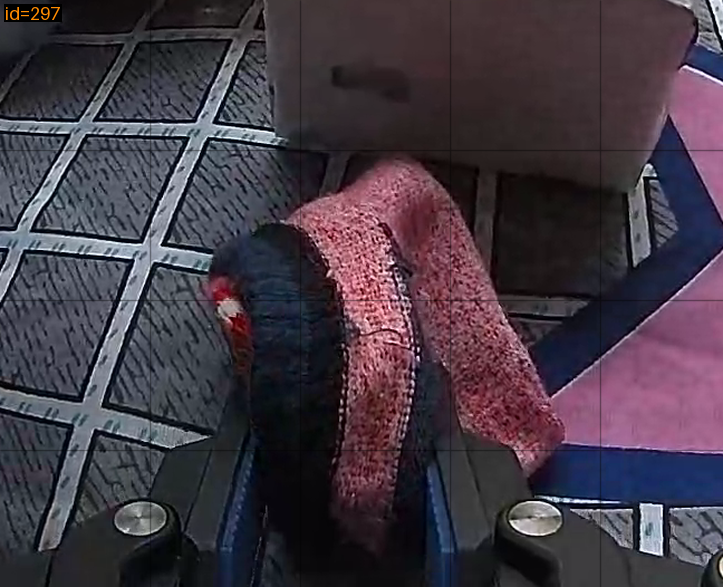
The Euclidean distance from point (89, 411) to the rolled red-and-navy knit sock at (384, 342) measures eight centimetres.
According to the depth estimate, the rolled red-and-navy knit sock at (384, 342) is ten centimetres from the camera.
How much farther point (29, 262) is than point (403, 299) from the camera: six centimetres.
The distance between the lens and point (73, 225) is seventeen centimetres.
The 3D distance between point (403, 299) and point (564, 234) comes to seven centimetres.
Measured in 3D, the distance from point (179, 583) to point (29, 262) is eleven centimetres.
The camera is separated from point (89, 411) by fourteen centimetres.
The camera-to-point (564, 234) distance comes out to sixteen centimetres.
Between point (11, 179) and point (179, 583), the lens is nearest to point (179, 583).
